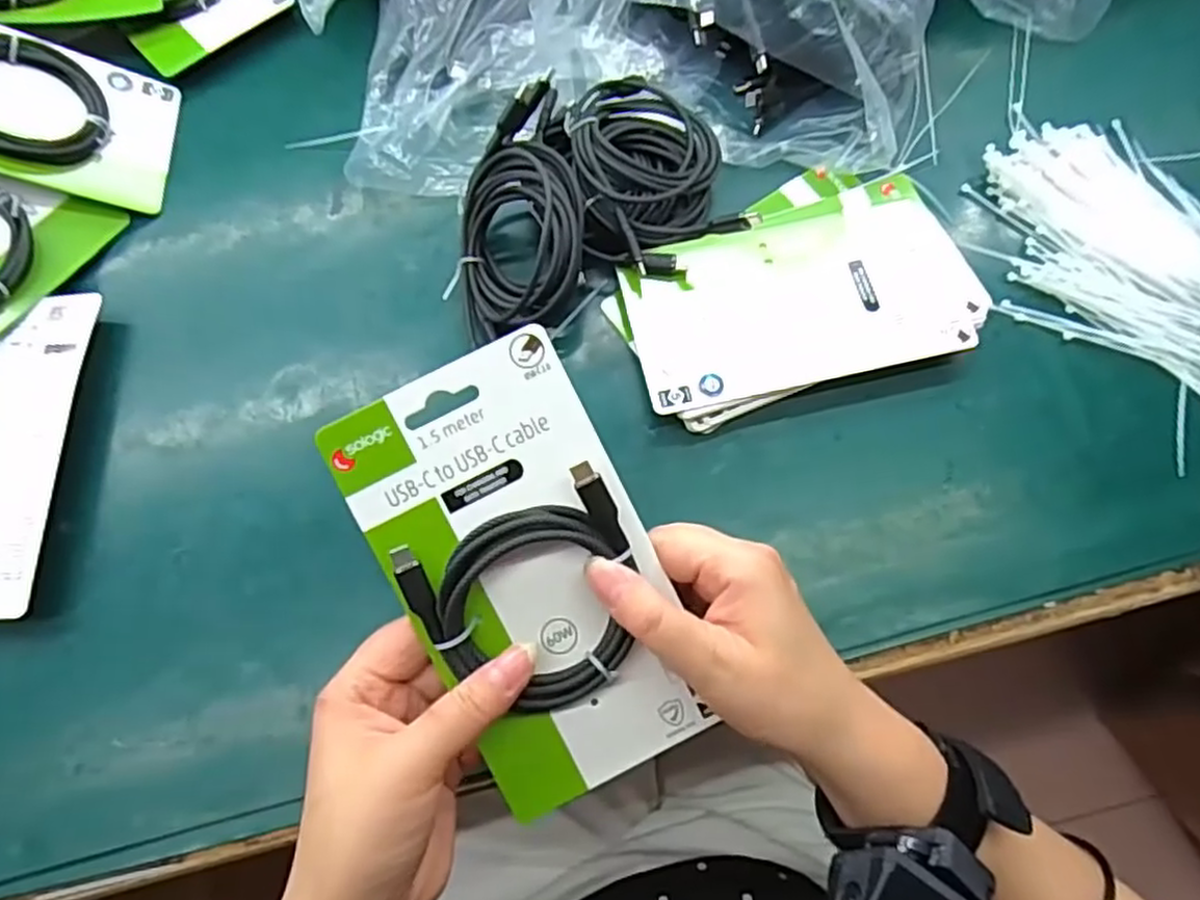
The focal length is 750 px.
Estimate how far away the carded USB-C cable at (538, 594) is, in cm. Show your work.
Edge pixels: (425, 374), (630, 770)
Physical size ≈ 17.8 cm
Apparent size = √((630 − 425)² + (770 − 374)²) = 446 px
Distance from the camera = focal length × physical size / apparent size = 750 × 17.8 / 446 = 29.9 cm
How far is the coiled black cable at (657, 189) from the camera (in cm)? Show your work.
Edge pixels: (597, 84), (674, 274)
Physical size ≈ 11.8 cm
Apparent size = √((674 − 597)² + (274 − 84)²) = 205 px
Distance from the camera = focal length × physical size / apparent size = 750 × 11.8 / 205 = 43.2 cm
